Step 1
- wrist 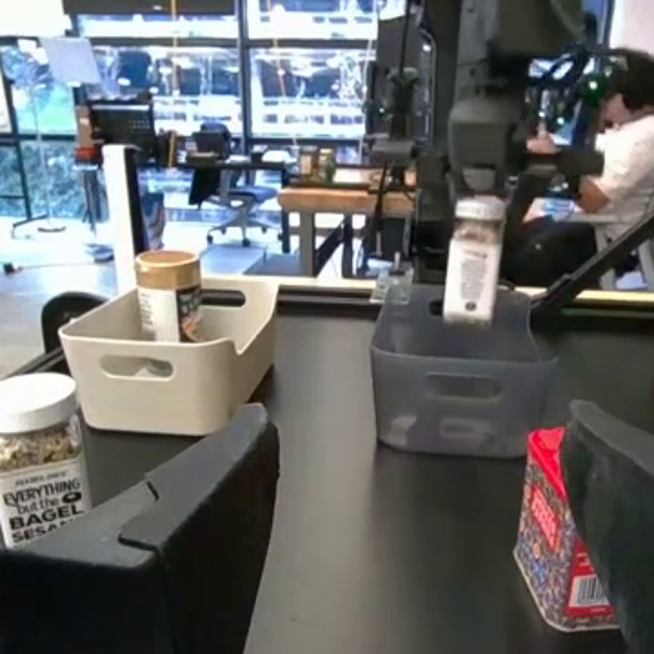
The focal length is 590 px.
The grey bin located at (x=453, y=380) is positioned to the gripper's right.
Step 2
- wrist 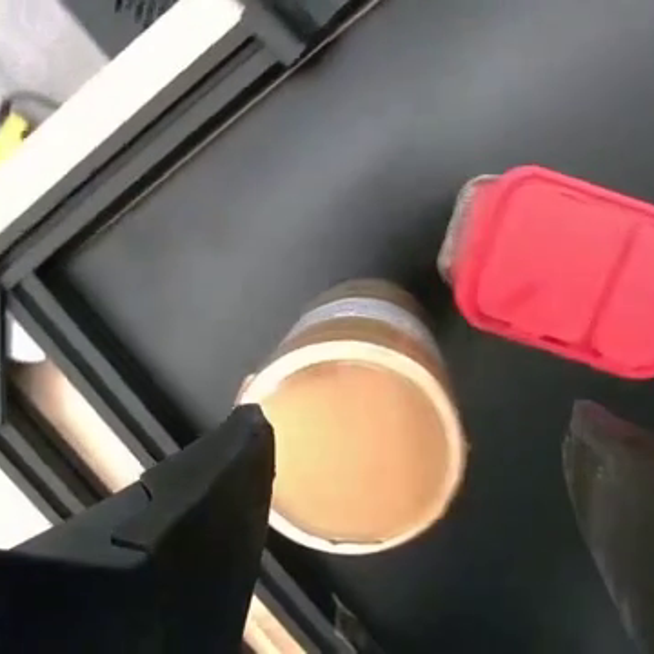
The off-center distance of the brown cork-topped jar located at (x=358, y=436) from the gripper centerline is 1.1 cm left.
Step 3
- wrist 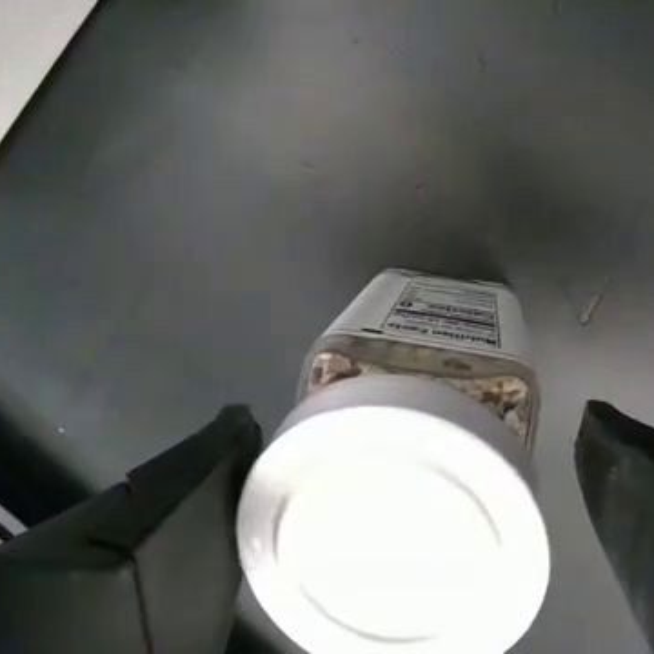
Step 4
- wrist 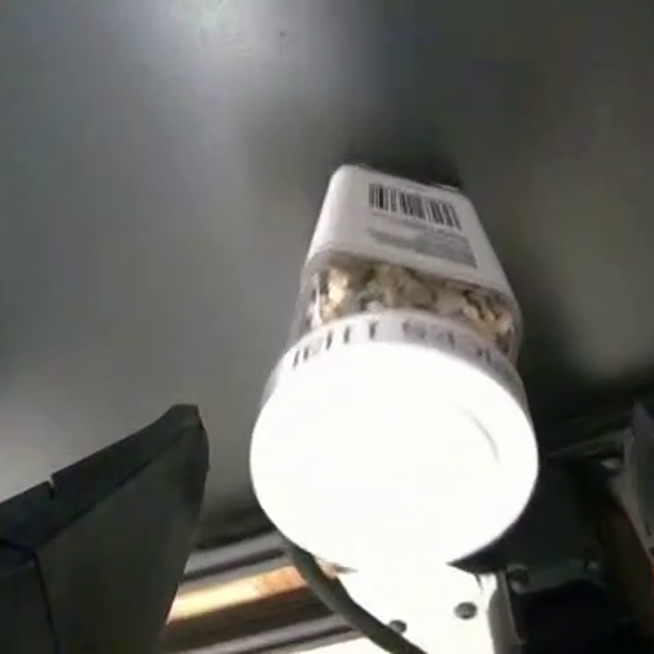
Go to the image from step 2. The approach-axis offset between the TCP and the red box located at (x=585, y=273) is 7.1 cm.
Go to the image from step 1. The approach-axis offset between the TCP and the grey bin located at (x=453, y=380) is 33.1 cm.
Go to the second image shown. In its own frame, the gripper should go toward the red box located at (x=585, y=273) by 5.5 cm right and 1.3 cm up.
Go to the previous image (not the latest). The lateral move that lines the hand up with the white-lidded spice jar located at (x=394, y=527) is 0.6 cm left.
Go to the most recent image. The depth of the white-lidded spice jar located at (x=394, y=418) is 8.4 cm.
